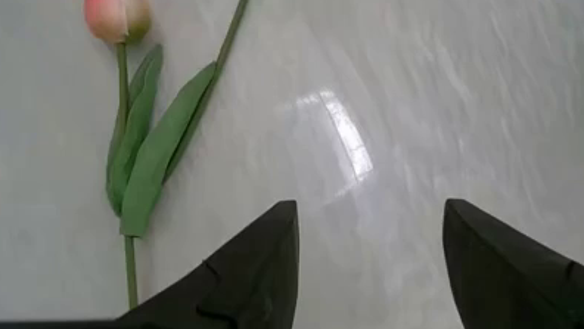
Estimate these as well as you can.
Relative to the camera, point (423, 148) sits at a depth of 26.7cm.
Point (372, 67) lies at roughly 27.7cm from the camera.
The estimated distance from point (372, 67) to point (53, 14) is 18.7cm.
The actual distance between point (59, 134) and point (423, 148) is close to 20.1cm.
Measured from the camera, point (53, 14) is 28.0cm away.
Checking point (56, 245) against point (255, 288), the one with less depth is point (255, 288).
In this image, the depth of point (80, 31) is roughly 27.9cm.
